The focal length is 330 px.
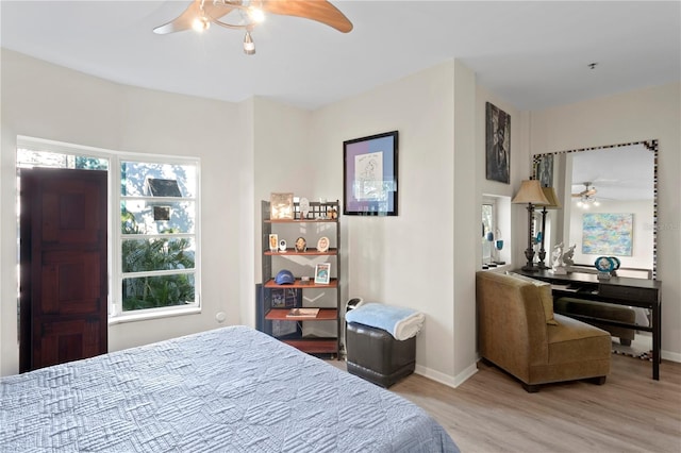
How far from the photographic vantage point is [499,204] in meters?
3.68

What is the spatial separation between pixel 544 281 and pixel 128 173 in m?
4.27

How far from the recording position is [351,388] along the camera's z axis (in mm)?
1401

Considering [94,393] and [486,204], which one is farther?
[486,204]

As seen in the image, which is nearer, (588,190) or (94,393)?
(94,393)

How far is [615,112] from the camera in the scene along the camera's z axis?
10.9 ft

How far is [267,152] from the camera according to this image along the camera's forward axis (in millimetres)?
3477

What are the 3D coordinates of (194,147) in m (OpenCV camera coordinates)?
(-1.49, -0.81, 3.38)

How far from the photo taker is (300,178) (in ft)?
12.4

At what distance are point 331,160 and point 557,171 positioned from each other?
2.50 m

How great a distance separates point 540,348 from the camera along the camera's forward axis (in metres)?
2.52

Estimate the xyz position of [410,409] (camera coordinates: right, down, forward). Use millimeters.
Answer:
(264, 694, 1253)

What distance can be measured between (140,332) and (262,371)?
2189 millimetres

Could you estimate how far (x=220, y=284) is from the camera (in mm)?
3549

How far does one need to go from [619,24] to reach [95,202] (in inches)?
157

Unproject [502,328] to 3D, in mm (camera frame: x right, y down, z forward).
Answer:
(1339, 839, 2734)

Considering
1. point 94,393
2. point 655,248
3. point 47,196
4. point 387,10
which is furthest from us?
point 655,248

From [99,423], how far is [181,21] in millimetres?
1753

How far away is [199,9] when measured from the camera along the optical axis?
143 centimetres

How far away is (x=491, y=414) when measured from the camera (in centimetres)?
226

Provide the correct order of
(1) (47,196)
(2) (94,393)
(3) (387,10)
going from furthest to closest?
(1) (47,196)
(3) (387,10)
(2) (94,393)

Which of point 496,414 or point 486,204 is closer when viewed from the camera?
point 496,414

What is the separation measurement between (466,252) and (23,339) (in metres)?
3.47
